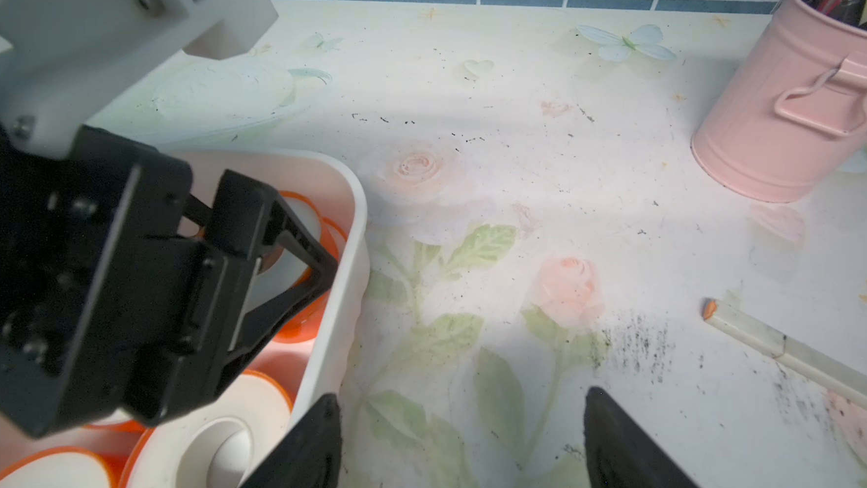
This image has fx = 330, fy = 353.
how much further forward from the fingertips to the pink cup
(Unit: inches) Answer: 5.8
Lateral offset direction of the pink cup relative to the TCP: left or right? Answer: right
